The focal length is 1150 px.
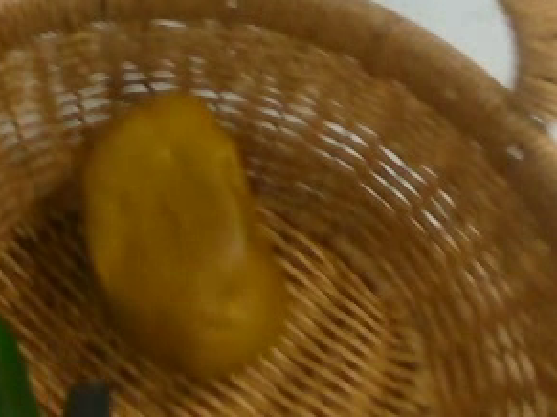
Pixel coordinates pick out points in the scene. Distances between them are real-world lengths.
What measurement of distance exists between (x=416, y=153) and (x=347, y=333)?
0.06 m

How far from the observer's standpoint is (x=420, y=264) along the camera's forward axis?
0.38 metres

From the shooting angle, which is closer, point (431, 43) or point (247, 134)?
point (431, 43)

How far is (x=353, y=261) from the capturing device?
388mm

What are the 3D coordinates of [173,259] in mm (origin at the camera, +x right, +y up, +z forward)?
(-31, -15, 335)

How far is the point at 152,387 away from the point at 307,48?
119mm

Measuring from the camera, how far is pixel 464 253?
367 millimetres

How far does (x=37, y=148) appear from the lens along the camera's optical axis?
381 millimetres

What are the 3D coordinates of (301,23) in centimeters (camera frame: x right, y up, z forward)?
(0.7, 5.6, 35.4)

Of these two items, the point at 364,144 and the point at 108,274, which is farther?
the point at 364,144

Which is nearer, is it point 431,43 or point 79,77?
point 431,43

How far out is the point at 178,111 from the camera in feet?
1.16

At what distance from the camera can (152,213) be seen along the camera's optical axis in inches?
13.34

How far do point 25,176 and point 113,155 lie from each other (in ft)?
0.17

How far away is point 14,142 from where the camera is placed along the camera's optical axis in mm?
377

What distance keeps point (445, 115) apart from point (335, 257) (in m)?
0.07

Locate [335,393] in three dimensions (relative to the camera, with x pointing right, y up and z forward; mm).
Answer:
(18, -59, 373)

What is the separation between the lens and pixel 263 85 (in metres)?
0.38

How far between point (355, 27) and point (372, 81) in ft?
0.07

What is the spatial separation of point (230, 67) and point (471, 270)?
3.90 inches

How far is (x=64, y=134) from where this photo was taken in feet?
1.25
